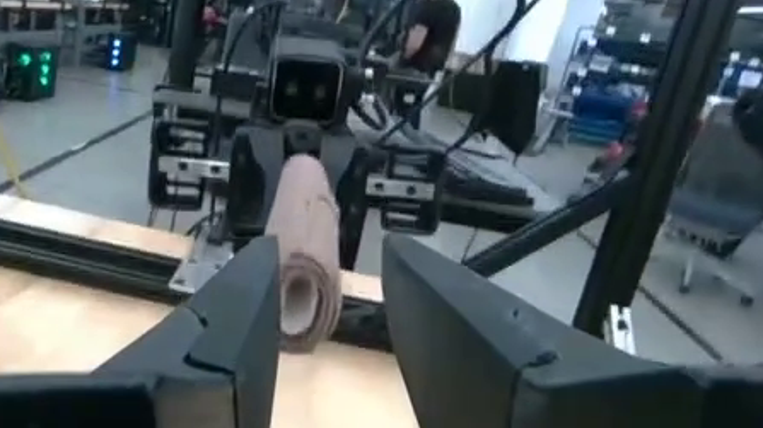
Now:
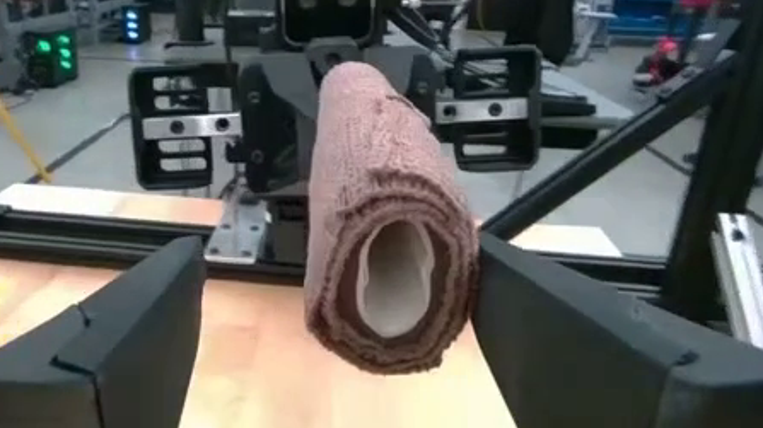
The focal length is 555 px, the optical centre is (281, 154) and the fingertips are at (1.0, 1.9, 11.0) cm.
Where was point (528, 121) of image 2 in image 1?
[433, 203]
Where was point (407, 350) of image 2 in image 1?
[297, 341]
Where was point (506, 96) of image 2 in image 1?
[423, 180]
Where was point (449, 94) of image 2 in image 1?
[382, 173]
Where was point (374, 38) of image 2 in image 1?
[337, 120]
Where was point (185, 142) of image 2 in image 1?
[187, 177]
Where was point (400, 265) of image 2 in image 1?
[305, 298]
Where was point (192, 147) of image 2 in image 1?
[191, 181]
